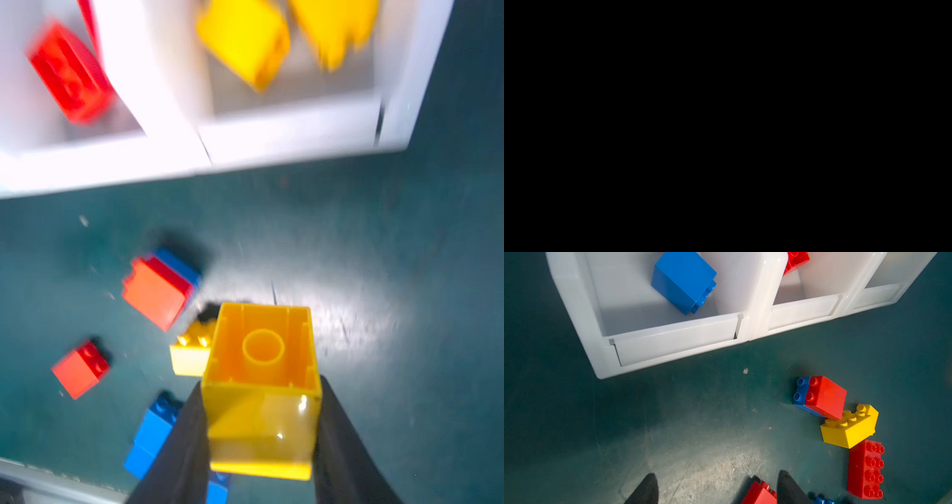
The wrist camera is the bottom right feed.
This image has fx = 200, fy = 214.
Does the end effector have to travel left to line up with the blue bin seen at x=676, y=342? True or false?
True.
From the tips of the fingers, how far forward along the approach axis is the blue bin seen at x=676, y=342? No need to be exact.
About 7 centimeters.
